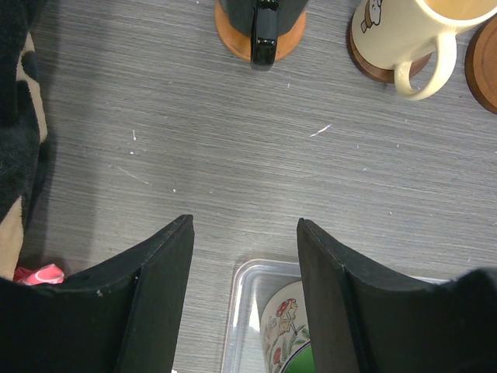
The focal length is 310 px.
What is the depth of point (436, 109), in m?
0.315
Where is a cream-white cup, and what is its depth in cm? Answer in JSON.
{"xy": [396, 33], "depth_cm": 24.2}
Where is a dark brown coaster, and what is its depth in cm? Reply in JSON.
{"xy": [384, 75], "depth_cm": 30.2}
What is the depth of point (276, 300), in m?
0.299
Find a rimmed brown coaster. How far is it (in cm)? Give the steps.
Pixel: (480, 64)
Edges: (481, 28), (481, 104)
Size in the image = 104 - 28 = 76 px
Actual size ~ 7.5 cm
Depth = focal length * actual size / size in the image = 310 * 7.5 / 76 = 30.6 cm
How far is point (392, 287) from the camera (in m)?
0.064
